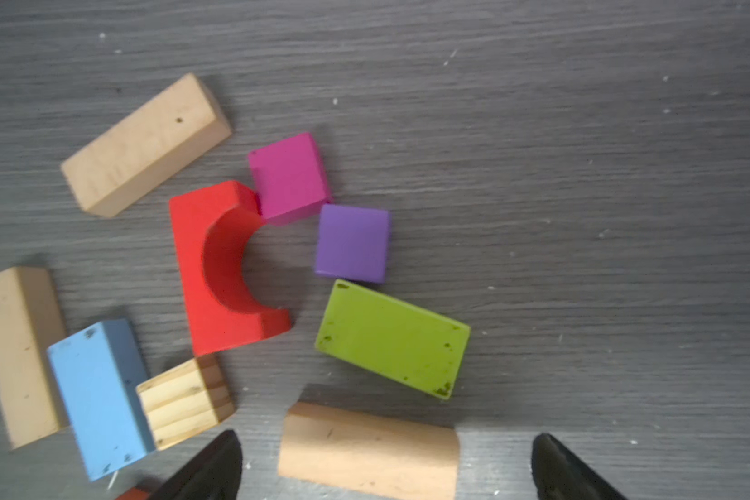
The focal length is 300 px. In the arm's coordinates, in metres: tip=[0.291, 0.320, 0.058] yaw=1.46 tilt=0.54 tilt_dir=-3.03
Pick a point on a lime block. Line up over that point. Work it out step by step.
Lime block: at (393, 343)
Going straight down, the gripper lands at: (399, 395)
Offset right in the picture ≈ -0.002 m
Offset up in the picture ≈ 0.025 m
Picture right, in the arm's axes = (cos(yaw), sin(yaw)) = (cos(1.46), sin(1.46)) = (0.111, 0.994)
Picture up, in the arm's axes = (-sin(yaw), cos(yaw)) = (-0.994, 0.111)
Move = offset right × picture right + offset up × picture up = -0.002 × (0.111, 0.994) + 0.025 × (-0.994, 0.111) = (-0.025, 0.001) m
Target = tip + move = (0.291, 0.320) + (-0.025, 0.001) = (0.266, 0.321) m
Distance to move = √((-0.025)² + 0.001²) = 0.025 m
Lined up to begin with (within 0.02 m)? 0.025 ≥ 0.02, so no
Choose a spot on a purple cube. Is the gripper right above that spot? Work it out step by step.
Purple cube: at (352, 242)
Going straight down, the gripper lands at: (399, 395)
Offset right in the picture ≈ -0.018 m
Offset up in the picture ≈ 0.064 m
Picture right, in the arm's axes = (cos(yaw), sin(yaw)) = (cos(1.46), sin(1.46)) = (0.111, 0.994)
Picture up, in the arm's axes = (-sin(yaw), cos(yaw)) = (-0.994, 0.111)
Move = offset right × picture right + offset up × picture up = -0.018 × (0.111, 0.994) + 0.064 × (-0.994, 0.111) = (-0.066, -0.011) m
Target = tip + move = (0.291, 0.320) + (-0.066, -0.011) = (0.225, 0.309) m
Distance to move = √((-0.066)² + (-0.011)²) = 0.067 m
Lined up (within 0.02 m)? 0.067 ≥ 0.02, so no
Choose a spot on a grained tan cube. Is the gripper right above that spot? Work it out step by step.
Grained tan cube: at (185, 400)
Going straight down, the gripper lands at: (399, 395)
Offset right in the picture ≈ -0.092 m
Offset up in the picture ≈ 0.001 m
Picture right, in the arm's axes = (cos(yaw), sin(yaw)) = (cos(1.46), sin(1.46)) = (0.111, 0.994)
Picture up, in the arm's axes = (-sin(yaw), cos(yaw)) = (-0.994, 0.111)
Move = offset right × picture right + offset up × picture up = -0.092 × (0.111, 0.994) + 0.001 × (-0.994, 0.111) = (-0.011, -0.091) m
Target = tip + move = (0.291, 0.320) + (-0.011, -0.091) = (0.280, 0.229) m
Distance to move = √((-0.011)² + (-0.091)²) = 0.092 m
Lined up (within 0.02 m)? 0.092 ≥ 0.02, so no
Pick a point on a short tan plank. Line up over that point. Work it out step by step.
Short tan plank: at (369, 454)
Going straight down, the gripper lands at: (399, 395)
Offset right in the picture ≈ -0.012 m
Offset up in the picture ≈ -0.018 m
Picture right, in the arm's axes = (cos(yaw), sin(yaw)) = (cos(1.46), sin(1.46)) = (0.111, 0.994)
Picture up, in the arm's axes = (-sin(yaw), cos(yaw)) = (-0.994, 0.111)
Move = offset right × picture right + offset up × picture up = -0.012 × (0.111, 0.994) + (-0.018) × (-0.994, 0.111) = (0.017, -0.014) m
Target = tip + move = (0.291, 0.320) + (0.017, -0.014) = (0.308, 0.306) m
Distance to move = √(0.017² + (-0.014)²) = 0.022 m
Lined up to begin with (within 0.02 m)? 0.022 ≥ 0.02, so no
